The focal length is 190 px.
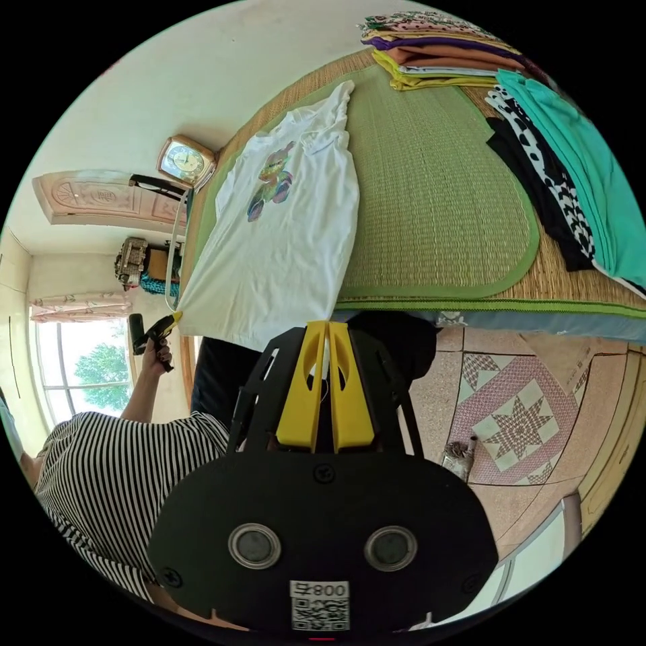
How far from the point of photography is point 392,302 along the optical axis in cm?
22.6

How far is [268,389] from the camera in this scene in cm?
7.3

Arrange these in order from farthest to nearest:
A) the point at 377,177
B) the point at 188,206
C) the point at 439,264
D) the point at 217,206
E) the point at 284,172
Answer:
1. the point at 188,206
2. the point at 217,206
3. the point at 284,172
4. the point at 377,177
5. the point at 439,264

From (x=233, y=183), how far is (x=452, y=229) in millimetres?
683

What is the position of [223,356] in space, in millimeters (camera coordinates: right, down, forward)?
(-284, 84, 480)

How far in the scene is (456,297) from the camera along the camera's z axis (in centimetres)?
17.9

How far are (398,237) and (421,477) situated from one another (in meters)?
0.25

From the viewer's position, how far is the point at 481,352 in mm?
552

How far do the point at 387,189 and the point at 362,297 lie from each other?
0.549ft

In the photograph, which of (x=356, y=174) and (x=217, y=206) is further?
(x=217, y=206)

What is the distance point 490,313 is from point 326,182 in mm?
321

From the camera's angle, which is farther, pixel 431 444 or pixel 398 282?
pixel 431 444

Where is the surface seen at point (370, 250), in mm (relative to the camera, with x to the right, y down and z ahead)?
(64, -105, 242)

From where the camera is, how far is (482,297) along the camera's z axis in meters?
0.16

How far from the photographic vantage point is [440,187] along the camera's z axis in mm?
179

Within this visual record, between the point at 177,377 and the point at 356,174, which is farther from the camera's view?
the point at 177,377

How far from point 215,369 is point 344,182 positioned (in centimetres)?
52.1

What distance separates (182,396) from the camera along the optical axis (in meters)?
2.50

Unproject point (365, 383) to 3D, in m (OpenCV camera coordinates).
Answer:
(0.018, 0.024, 0.077)

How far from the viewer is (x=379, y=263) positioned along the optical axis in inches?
9.22

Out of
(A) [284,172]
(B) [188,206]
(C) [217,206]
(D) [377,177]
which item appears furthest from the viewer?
(B) [188,206]

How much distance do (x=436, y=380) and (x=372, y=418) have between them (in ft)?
2.49

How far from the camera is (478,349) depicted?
1.830ft
